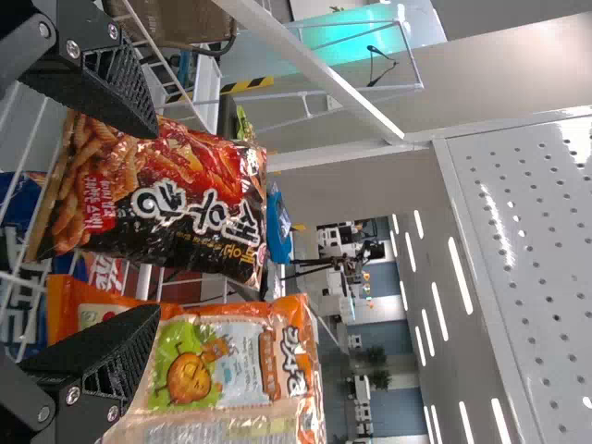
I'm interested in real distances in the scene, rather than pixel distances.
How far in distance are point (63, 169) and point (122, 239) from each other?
0.245 feet

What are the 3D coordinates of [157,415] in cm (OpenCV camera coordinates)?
(-9.8, 13.6, 24.9)

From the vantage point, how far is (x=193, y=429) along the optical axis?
0.843ft

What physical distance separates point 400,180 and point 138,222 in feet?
6.562

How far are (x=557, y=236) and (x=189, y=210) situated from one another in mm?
343

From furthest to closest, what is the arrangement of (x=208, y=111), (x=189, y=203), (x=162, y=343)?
(x=208, y=111)
(x=189, y=203)
(x=162, y=343)

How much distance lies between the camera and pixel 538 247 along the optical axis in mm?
336

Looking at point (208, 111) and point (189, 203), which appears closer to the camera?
point (189, 203)

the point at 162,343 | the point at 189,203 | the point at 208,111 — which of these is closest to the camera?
the point at 162,343

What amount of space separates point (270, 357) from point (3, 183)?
0.289 metres

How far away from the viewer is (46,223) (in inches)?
10.93

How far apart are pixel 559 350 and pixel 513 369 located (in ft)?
0.132

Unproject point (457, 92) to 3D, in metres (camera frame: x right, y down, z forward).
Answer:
(0.821, -0.665, 1.893)

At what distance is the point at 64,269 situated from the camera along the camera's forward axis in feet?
1.070

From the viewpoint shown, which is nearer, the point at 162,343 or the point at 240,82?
the point at 162,343

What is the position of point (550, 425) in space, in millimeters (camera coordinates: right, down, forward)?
(190, 157, 275)

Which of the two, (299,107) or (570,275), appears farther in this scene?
(299,107)

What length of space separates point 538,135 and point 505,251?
144mm

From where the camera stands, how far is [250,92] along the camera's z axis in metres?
2.258

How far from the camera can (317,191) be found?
221.9cm

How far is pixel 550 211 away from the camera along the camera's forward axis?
348 mm

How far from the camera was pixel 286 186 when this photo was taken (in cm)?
218.9

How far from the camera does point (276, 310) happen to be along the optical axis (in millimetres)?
330
